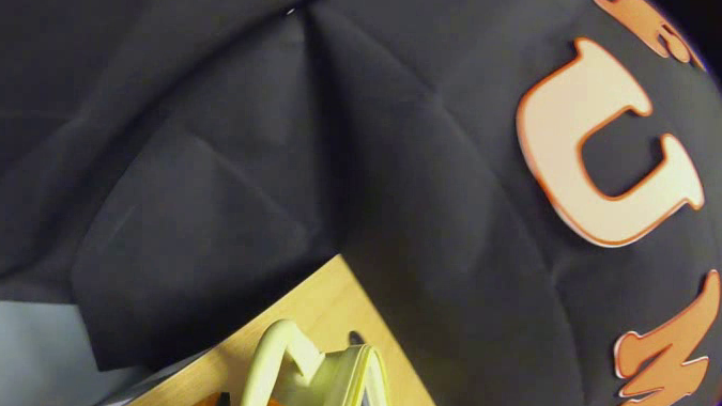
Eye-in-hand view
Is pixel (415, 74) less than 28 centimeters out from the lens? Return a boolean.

false

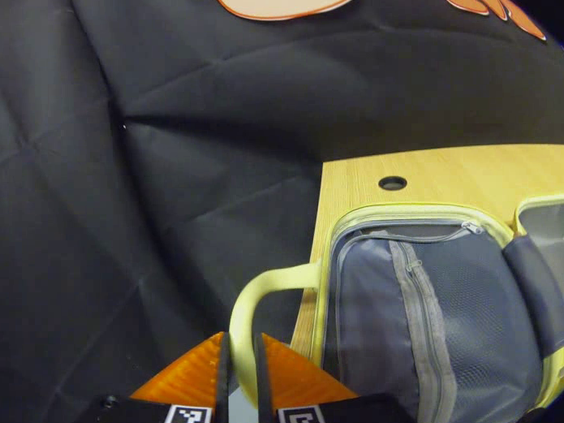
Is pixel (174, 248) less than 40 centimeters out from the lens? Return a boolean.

false

